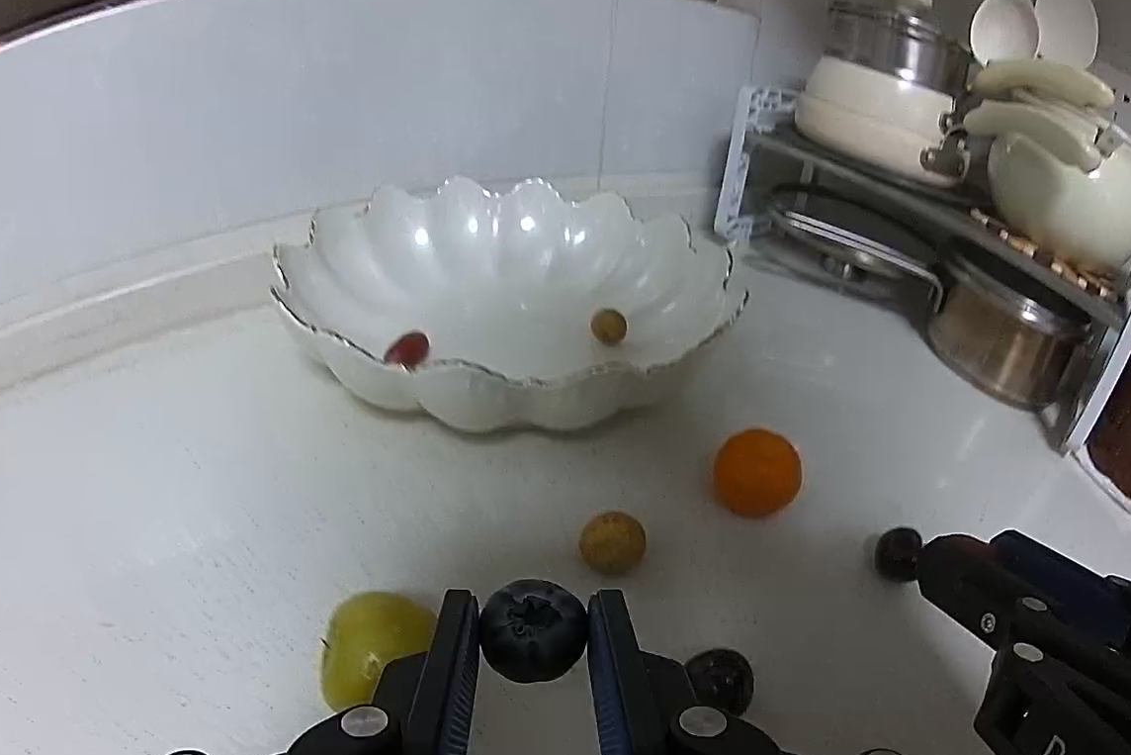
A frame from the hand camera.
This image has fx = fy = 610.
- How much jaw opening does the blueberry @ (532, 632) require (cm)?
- The blueberry @ (532, 632): about 2.0 cm.
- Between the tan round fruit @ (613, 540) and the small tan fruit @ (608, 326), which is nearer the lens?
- The tan round fruit.
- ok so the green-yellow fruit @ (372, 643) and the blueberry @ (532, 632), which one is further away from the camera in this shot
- The green-yellow fruit sits farther back.
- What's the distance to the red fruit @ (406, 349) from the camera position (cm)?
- Estimated at 34.7 cm.
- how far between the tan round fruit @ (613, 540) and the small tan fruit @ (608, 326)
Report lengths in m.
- Roughly 0.176 m.
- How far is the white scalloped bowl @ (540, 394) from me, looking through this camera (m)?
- Roughly 0.265 m from the viewpoint.
